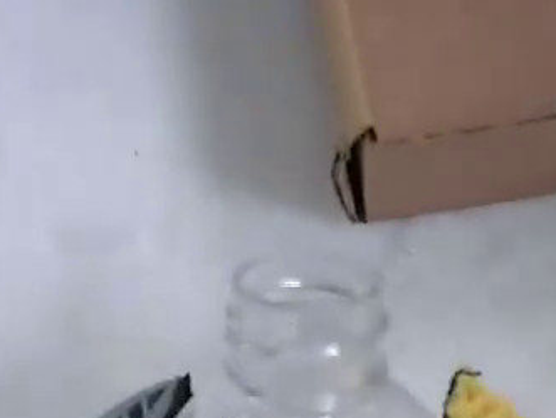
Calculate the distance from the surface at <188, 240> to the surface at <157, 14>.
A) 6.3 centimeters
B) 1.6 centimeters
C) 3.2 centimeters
A) 6.3 centimeters
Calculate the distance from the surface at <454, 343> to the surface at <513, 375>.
1.5 centimeters
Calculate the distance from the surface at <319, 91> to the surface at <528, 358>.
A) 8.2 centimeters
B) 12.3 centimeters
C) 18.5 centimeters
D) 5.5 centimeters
A) 8.2 centimeters
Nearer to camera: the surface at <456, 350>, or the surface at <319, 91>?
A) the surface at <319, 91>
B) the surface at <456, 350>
B) the surface at <456, 350>
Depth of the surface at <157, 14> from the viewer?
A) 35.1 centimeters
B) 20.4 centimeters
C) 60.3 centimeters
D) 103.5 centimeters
B) 20.4 centimeters
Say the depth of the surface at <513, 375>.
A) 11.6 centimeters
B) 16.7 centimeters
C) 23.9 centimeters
B) 16.7 centimeters
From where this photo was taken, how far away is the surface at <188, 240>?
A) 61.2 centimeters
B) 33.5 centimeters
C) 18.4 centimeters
C) 18.4 centimeters
